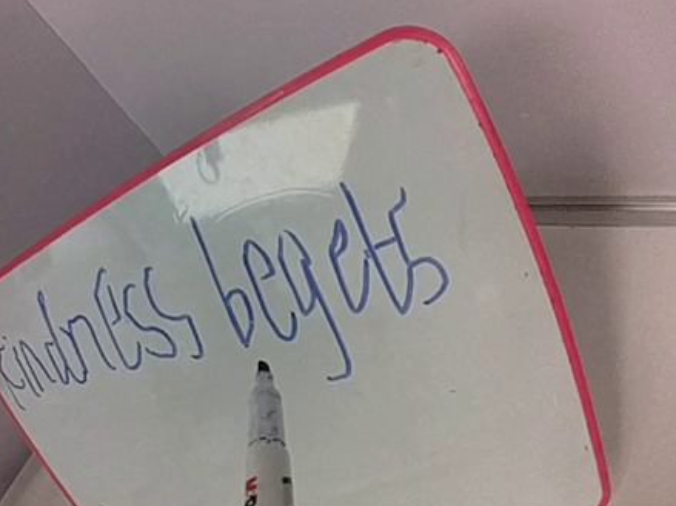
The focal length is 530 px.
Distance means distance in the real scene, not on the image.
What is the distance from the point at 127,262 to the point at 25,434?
226 mm

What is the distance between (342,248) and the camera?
0.261m

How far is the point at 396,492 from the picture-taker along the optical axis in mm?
303

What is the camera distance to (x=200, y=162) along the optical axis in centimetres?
26.2

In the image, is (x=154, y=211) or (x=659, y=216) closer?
(x=154, y=211)

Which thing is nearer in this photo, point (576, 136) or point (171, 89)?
point (576, 136)

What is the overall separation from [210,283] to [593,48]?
0.367 meters

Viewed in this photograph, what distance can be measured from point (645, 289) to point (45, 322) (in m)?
0.464

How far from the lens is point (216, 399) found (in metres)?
0.311

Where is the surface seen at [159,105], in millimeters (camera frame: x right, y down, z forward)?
(-277, -236, 782)

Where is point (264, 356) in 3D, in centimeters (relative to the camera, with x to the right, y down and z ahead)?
(-4.1, 5.8, 29.2)

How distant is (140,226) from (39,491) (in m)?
0.562

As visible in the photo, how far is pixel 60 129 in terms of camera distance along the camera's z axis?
75.2cm

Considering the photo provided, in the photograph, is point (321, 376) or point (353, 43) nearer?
point (321, 376)

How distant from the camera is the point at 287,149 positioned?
0.820 feet

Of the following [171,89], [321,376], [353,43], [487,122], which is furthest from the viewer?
[171,89]

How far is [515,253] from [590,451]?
12.8 centimetres

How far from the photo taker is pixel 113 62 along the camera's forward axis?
741 millimetres

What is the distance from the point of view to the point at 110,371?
327 millimetres

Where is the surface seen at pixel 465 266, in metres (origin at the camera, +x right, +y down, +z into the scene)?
(0.061, 0.006, 0.249)

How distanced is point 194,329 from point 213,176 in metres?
0.093

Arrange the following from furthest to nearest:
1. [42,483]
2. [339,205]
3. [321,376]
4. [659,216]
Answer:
[42,483] → [659,216] → [321,376] → [339,205]

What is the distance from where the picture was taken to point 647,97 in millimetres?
403
